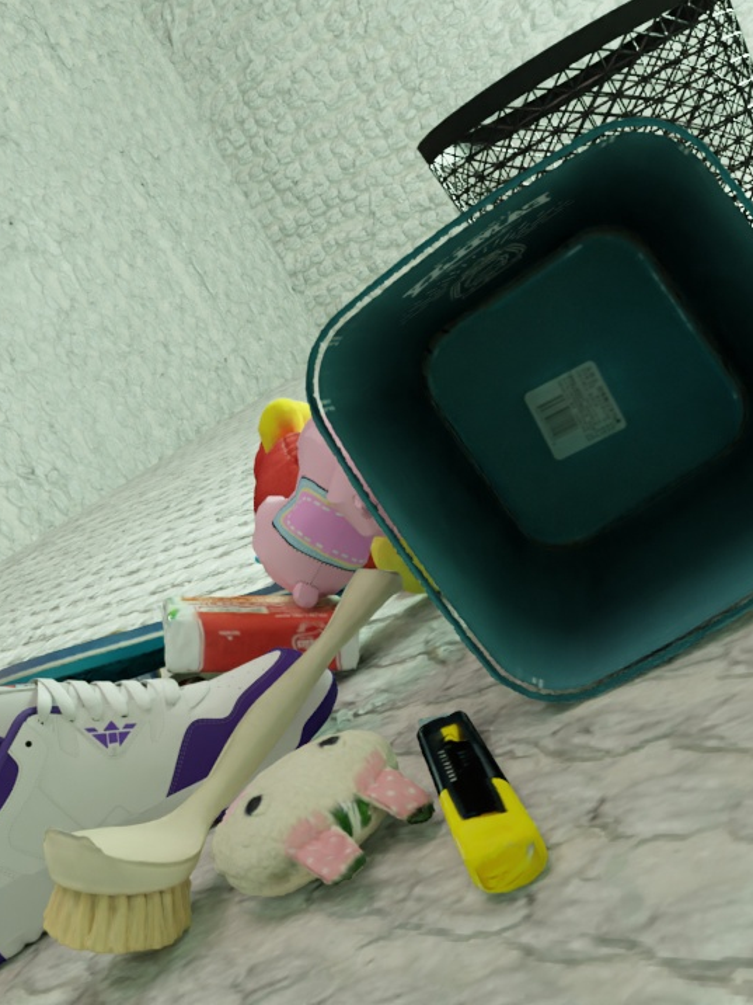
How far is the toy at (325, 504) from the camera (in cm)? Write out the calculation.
Opposite edges: (266, 408), (366, 568)
Physical size parallel to the image plane ≈ 10.9 cm
Size in pixels = √((366 - 266)² + (568 - 408)²) = 189 px
Focal length ≈ 1290 px
Depth = focal length × physical size / size in pixels = 1290 × 10.9 / 189 = 74.4 cm
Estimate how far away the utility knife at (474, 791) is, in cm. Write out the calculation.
Opposite edges: (443, 715), (520, 887)
Physical size parallel to the image plane ≈ 7.5 cm
Size in pixels = √((520 - 443)² + (887 - 715)²) = 188 px
Depth = focal length × physical size / size in pixels = 1290 × 7.5 / 188 = 51.5 cm
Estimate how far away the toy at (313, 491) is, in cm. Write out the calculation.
Opposite edges: (270, 402), (347, 571)
Physical size parallel to the image plane ≈ 13.8 cm
Size in pixels = √((347 - 270)² + (571 - 402)²) = 186 px
Depth = focal length × physical size / size in pixels = 1290 × 13.8 / 186 = 95.7 cm
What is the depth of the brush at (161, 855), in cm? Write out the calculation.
Opposite edges: (51, 880), (401, 586)
Physical size parallel to the image plane ≈ 21.4 cm
Size in pixels = √((401 - 51)² + (880 - 586)²) = 457 px
Depth = focal length × physical size / size in pixels = 1290 × 21.4 / 457 = 60.4 cm
